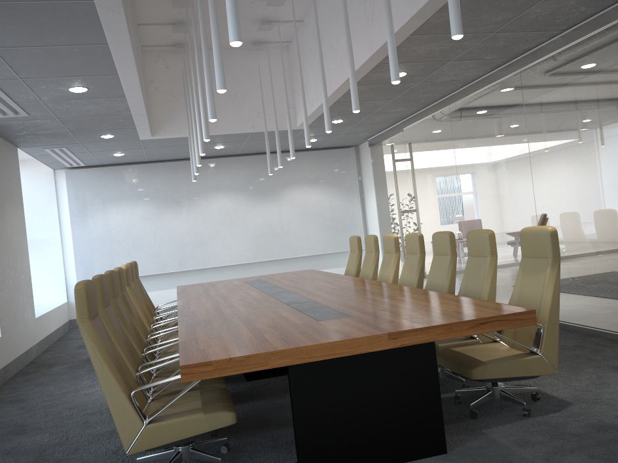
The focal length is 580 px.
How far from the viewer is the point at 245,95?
34.5 ft

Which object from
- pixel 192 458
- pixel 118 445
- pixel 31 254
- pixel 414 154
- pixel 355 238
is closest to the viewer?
pixel 192 458

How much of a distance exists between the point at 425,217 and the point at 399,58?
445cm

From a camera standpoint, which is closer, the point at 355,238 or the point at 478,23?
the point at 478,23

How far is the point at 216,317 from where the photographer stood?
5.18 m

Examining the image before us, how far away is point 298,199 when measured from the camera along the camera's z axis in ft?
45.1

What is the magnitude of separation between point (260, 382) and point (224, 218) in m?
7.48

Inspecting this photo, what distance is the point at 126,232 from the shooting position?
1287cm

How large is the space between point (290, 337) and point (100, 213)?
10067 mm

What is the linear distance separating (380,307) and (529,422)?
4.53ft

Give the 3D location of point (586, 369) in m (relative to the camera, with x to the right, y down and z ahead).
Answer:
(2.60, 1.29, 5.42)

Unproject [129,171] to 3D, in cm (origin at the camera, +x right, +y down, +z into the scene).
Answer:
(-397, -134, 1291)

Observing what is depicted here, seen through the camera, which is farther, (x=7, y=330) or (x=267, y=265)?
(x=267, y=265)

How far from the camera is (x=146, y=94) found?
9.51 m

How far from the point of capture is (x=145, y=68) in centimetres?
1013

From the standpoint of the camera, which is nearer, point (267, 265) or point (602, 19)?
point (602, 19)

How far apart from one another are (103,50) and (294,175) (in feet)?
27.5

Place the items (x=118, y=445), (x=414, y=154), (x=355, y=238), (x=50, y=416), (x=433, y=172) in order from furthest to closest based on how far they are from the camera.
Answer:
(x=414, y=154) → (x=433, y=172) → (x=355, y=238) → (x=50, y=416) → (x=118, y=445)

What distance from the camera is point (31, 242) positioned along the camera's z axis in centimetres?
1258

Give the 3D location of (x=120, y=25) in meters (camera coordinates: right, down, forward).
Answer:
(-1.61, -1.76, 4.95)

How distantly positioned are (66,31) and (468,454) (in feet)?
15.1

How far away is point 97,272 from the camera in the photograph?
41.7ft

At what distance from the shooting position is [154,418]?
12.7 feet
